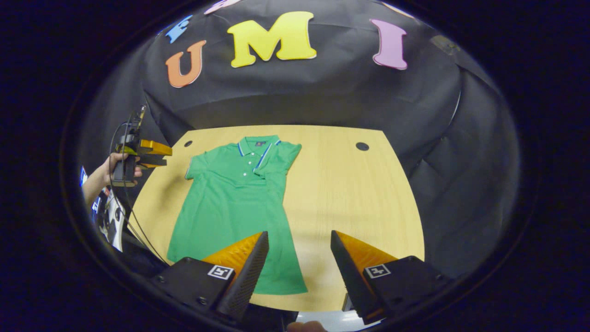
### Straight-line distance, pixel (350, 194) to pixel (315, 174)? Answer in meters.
approx. 0.127 meters

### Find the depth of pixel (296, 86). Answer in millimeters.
approx. 495 millimeters

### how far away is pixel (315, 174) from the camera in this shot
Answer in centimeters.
approx. 44.0 centimeters

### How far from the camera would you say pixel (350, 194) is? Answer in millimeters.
approx. 375 millimeters

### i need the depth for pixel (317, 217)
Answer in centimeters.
approx. 33.4 centimeters

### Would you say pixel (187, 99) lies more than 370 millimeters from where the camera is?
yes

